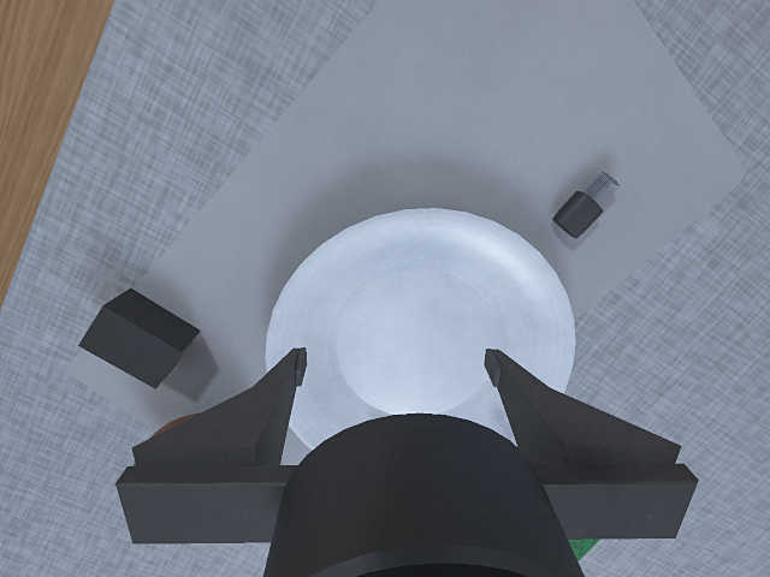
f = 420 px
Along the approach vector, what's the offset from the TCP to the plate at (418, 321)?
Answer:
Approx. 8.5 cm
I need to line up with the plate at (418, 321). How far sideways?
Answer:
Right by 1.8 cm
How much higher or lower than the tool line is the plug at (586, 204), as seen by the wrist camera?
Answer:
Up by 4.2 cm
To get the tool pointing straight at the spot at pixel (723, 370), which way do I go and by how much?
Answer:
Right by 22.1 cm, then down by 7.0 cm
